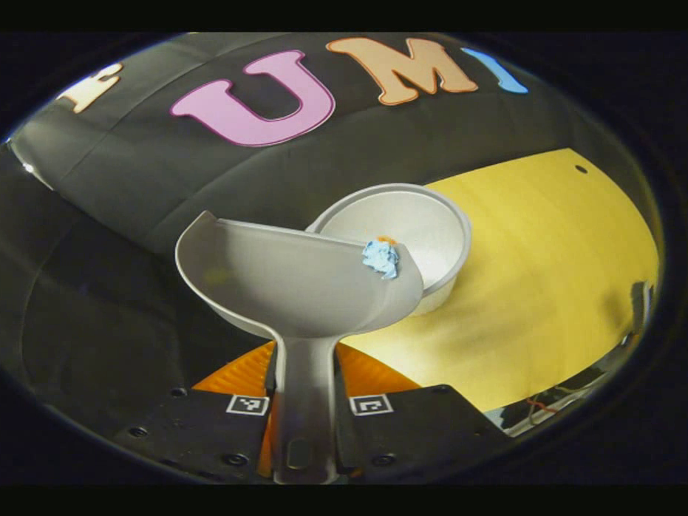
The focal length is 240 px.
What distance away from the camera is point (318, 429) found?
0.230 feet

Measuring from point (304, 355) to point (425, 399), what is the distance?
68 mm

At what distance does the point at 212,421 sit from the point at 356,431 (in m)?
0.045

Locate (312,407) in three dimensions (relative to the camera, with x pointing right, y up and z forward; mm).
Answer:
(-11, -73, 82)

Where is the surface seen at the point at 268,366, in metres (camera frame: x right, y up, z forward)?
(-0.035, -0.060, 0.100)

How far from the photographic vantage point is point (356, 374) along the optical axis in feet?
0.335

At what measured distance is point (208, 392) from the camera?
0.064m

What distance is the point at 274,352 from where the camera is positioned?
0.113 metres

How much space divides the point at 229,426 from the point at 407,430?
5.5cm

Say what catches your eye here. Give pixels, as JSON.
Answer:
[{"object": "white garbage bin", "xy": [418, 222]}, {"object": "grey dustpan", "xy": [287, 284]}, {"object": "crumpled blue paper scrap", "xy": [381, 259]}]

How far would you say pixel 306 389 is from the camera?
0.092 m

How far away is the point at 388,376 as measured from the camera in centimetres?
10.0

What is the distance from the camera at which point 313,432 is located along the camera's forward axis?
68 mm

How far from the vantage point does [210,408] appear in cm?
5.5
